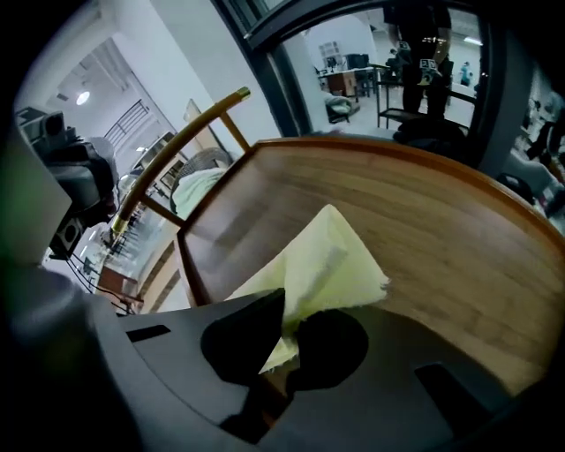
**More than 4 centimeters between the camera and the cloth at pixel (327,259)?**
yes

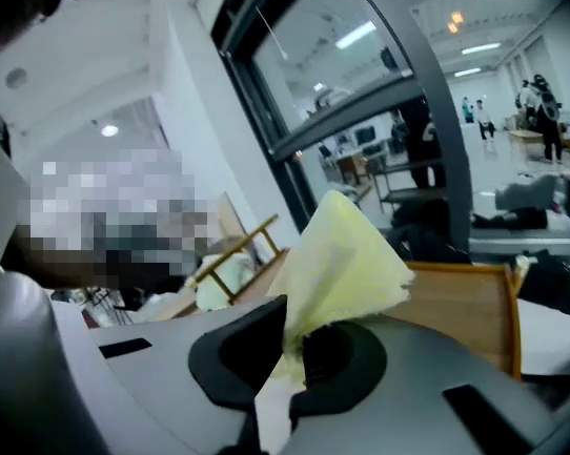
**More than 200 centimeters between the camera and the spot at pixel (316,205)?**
no

